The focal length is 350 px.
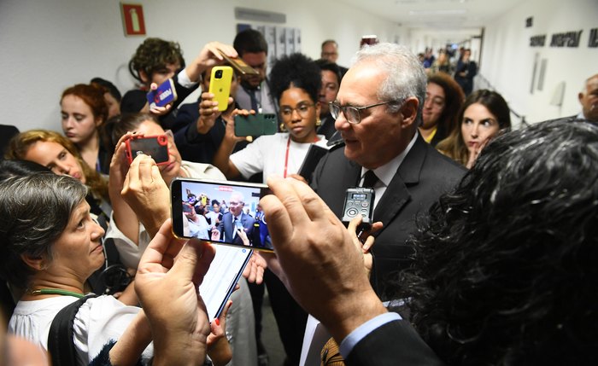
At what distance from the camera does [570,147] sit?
1.74ft

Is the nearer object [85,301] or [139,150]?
[85,301]

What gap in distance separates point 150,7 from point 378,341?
409 cm

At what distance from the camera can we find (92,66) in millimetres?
3102

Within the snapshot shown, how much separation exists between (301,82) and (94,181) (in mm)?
1390

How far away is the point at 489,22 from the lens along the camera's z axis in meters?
18.0

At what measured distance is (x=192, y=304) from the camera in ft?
2.39

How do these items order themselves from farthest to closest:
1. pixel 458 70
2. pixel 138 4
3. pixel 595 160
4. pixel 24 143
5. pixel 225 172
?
1. pixel 458 70
2. pixel 138 4
3. pixel 225 172
4. pixel 24 143
5. pixel 595 160

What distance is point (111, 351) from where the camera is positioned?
2.82 feet

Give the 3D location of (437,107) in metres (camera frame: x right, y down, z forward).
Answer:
(1.15, -0.63, 2.92)

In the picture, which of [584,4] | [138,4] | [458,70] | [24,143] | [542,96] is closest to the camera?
[24,143]

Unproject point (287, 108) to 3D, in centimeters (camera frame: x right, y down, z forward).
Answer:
(-7, -48, 225)

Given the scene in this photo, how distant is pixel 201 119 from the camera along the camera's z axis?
213 cm

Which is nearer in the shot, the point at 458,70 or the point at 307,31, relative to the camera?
the point at 307,31

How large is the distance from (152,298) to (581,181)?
0.76 m

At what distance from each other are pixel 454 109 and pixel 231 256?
8.13 feet

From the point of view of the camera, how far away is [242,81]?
312cm

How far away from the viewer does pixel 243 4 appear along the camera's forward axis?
5344 millimetres

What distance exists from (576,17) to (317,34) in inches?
193

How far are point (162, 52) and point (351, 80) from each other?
1998 millimetres

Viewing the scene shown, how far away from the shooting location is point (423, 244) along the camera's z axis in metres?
0.79

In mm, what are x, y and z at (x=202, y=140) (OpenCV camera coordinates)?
(-620, -273, 2244)

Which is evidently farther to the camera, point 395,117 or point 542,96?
point 542,96
